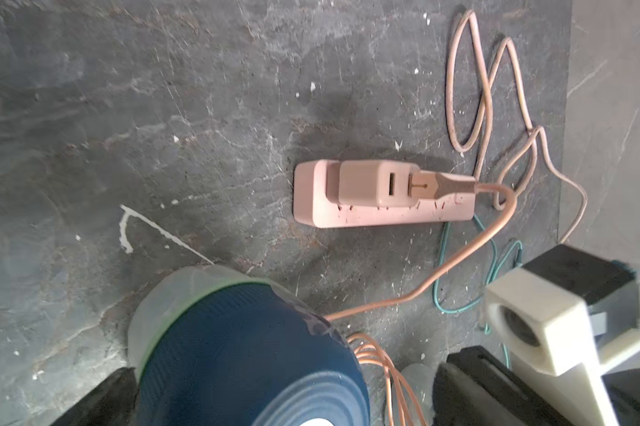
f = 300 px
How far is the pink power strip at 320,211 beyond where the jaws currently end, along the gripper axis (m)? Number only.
0.125
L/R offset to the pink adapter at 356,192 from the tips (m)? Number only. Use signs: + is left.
-0.044
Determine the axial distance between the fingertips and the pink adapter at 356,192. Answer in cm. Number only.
11.0
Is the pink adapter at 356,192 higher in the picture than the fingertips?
yes
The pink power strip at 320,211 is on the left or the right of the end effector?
right
